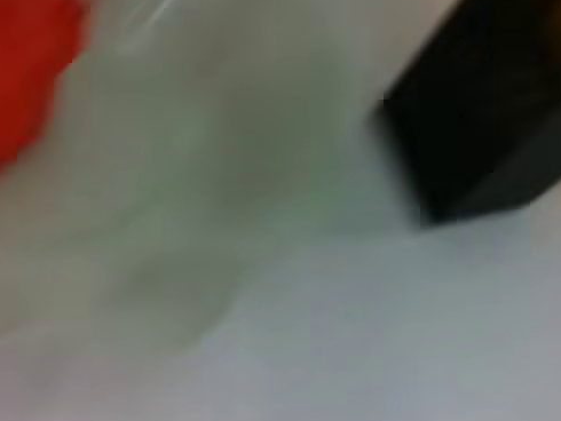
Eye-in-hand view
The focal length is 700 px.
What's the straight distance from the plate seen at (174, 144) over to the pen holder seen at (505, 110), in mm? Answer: approx. 140 millimetres
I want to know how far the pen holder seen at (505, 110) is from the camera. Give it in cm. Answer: approx. 28.4 centimetres
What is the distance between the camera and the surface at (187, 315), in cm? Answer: approx. 26.8 centimetres
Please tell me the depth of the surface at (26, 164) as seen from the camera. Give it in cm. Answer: approx. 27.5 centimetres
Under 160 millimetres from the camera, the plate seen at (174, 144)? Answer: no
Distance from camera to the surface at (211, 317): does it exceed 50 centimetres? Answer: no
